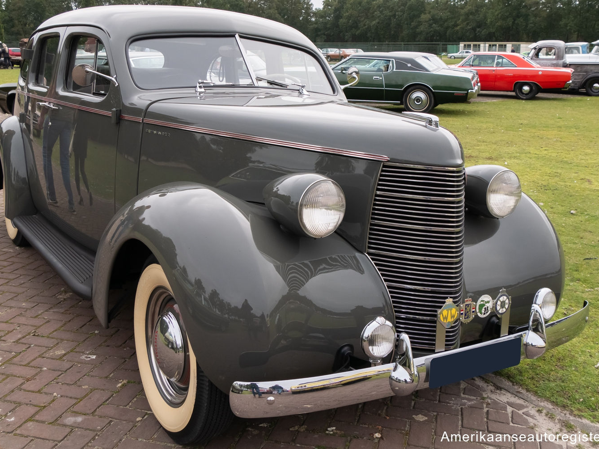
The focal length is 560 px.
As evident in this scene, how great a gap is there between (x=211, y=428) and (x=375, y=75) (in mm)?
13333

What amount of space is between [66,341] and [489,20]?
255ft

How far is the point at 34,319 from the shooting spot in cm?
356

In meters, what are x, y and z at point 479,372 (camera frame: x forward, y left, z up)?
(2.30, -0.74, -0.61)

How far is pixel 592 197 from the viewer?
670cm

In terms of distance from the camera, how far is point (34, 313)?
3.64m

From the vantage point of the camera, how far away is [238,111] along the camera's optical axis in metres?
2.75

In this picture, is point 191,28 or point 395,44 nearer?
point 191,28

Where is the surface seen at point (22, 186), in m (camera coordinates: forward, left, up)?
(4.38, 2.19, 0.30)

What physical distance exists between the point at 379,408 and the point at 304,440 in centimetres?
45

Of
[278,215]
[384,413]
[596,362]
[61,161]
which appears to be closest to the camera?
[278,215]

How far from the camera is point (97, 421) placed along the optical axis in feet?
8.46

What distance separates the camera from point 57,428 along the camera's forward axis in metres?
2.52

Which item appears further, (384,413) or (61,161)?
(61,161)

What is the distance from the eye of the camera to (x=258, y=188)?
8.64 feet

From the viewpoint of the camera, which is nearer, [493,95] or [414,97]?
[414,97]

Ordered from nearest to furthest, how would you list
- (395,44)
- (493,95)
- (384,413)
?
(384,413) < (493,95) < (395,44)

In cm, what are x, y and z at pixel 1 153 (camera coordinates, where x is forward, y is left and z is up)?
(458, 247, 59)

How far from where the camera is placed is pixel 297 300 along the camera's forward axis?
82.8 inches

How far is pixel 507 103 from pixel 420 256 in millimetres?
15845

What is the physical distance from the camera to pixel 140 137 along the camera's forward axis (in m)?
3.08

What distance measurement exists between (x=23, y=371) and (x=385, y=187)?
2153 mm

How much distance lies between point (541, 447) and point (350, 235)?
1.27 m
